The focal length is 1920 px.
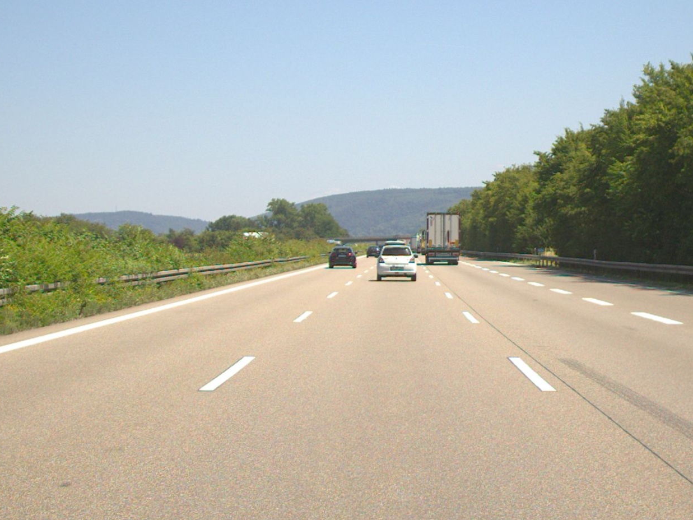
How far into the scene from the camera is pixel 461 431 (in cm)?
1539

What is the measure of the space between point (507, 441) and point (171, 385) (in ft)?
20.4

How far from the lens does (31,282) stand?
35.3 metres

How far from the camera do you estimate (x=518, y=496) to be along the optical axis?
1143 cm

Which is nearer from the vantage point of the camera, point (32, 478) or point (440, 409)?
point (32, 478)

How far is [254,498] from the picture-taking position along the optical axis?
1136 centimetres

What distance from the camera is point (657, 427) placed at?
51.4 ft

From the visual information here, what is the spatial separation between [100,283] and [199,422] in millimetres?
26340

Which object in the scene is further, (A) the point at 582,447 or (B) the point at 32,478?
(A) the point at 582,447

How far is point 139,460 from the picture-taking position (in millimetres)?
13406

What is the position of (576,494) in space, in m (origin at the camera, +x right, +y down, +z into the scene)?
(1.38, 1.40, 11.53)

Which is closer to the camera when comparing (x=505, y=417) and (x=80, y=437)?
(x=80, y=437)

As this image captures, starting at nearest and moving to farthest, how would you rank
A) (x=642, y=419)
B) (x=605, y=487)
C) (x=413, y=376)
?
(x=605, y=487)
(x=642, y=419)
(x=413, y=376)

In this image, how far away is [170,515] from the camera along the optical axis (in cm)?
1071

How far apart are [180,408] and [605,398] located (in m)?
4.29

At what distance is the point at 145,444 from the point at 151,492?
280cm

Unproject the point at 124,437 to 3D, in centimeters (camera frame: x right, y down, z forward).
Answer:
(-172, 136, 1495)

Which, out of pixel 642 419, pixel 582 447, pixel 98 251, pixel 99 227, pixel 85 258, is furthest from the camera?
pixel 99 227

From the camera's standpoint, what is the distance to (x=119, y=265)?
153 ft

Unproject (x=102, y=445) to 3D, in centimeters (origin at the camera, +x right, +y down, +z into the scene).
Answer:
(-182, 137, 1439)

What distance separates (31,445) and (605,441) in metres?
4.33

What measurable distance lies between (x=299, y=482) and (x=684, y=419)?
535cm

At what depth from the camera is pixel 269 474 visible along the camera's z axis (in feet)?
41.0
